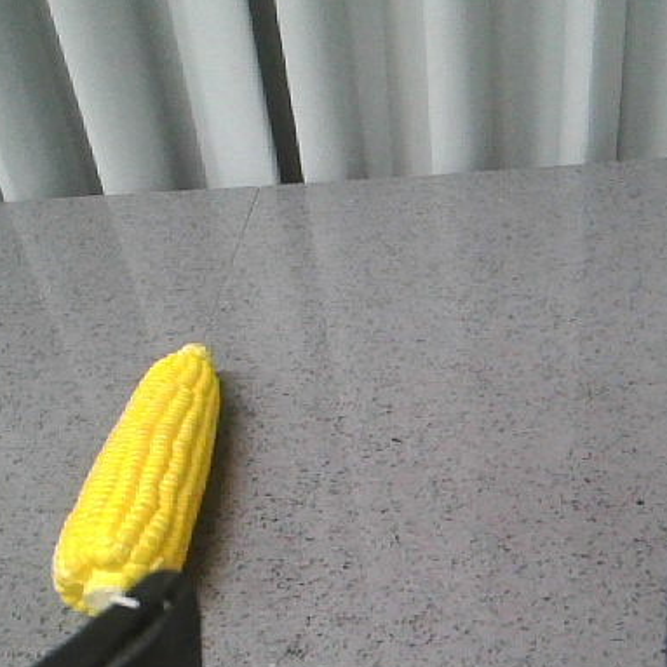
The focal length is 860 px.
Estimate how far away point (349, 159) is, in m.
0.74
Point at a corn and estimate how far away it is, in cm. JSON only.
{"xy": [128, 525], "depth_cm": 33.8}
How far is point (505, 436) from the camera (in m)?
0.44
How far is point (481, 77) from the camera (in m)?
0.70
